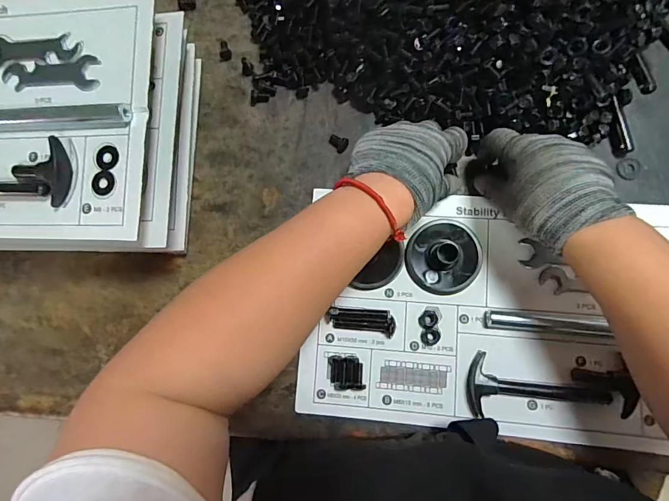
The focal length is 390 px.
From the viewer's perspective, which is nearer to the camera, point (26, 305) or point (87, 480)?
point (87, 480)

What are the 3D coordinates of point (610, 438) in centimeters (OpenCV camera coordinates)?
(24.6, 16.8, 35.0)

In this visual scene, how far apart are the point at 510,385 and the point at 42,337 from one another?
48.9 centimetres

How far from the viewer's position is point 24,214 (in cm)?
33.6

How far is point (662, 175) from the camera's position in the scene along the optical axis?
385 millimetres

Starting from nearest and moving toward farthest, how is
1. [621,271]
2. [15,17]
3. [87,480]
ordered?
1. [87,480]
2. [621,271]
3. [15,17]

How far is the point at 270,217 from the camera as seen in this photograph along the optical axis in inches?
16.42

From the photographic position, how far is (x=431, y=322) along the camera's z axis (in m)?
0.38

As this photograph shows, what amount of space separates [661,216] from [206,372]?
432 mm

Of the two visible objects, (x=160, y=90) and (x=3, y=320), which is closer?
(x=160, y=90)

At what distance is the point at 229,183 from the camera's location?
427 mm

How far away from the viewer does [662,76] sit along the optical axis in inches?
15.50

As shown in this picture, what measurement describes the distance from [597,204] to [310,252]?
21.5 centimetres

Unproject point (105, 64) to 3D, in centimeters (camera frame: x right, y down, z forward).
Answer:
(-20.0, -16.2, 33.5)

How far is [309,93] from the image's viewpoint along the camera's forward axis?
0.43m

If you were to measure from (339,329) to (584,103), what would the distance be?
0.32 m

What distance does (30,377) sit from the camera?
410mm

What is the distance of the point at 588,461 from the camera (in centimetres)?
35.5

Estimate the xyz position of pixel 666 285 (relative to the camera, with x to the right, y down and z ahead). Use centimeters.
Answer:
(21.6, 2.3, 25.7)

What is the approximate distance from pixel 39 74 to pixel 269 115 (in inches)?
8.32

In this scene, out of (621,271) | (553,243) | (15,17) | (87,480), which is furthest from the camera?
(15,17)
